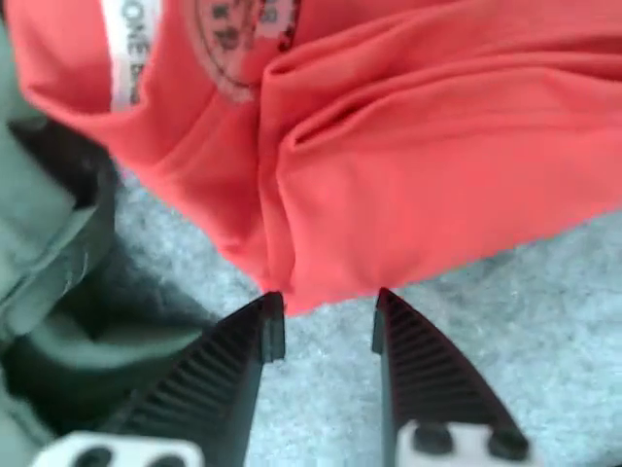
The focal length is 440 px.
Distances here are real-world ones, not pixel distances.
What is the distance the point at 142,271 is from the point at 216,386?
7.1cm

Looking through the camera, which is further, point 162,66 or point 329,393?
point 329,393

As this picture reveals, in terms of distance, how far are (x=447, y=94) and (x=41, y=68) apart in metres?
0.09

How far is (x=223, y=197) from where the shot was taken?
0.11 m

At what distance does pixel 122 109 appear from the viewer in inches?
3.39

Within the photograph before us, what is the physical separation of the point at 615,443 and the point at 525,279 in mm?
151

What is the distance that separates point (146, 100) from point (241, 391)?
6.0 centimetres

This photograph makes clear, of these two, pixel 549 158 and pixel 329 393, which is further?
pixel 329 393

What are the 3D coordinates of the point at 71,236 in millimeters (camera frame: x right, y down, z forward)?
(-57, 1, 106)

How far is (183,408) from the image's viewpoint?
86 millimetres

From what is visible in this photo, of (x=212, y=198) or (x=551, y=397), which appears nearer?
(x=212, y=198)

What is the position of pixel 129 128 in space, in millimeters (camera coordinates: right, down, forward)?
(-32, -19, 79)

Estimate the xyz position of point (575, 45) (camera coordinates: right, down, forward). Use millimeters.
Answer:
(66, -46, 108)

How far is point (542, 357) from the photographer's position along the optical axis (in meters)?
0.19

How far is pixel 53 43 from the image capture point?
0.08m

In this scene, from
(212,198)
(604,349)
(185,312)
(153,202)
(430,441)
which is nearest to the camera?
(430,441)

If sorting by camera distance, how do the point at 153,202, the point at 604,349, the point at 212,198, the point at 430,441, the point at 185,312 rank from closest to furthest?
the point at 430,441
the point at 212,198
the point at 153,202
the point at 185,312
the point at 604,349

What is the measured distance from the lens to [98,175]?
0.368 feet

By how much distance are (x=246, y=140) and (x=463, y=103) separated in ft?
0.18

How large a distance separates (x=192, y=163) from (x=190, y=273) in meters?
0.07

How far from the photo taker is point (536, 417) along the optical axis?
21.6cm

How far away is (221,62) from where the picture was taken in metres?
0.08

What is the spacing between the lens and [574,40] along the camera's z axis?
0.352 ft
